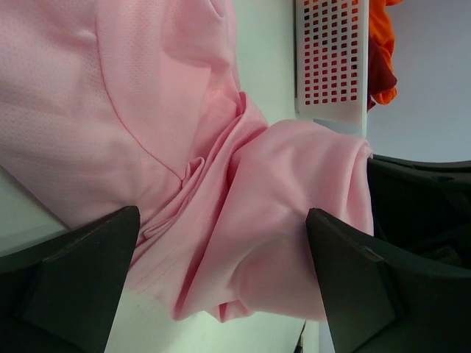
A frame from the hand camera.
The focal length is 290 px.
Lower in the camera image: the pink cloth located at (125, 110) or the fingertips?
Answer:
The fingertips.
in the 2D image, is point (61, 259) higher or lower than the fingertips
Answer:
Lower.
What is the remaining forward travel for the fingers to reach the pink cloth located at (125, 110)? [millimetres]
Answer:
25 mm.
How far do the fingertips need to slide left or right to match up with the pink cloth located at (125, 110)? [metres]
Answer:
Left: 0.043 m.
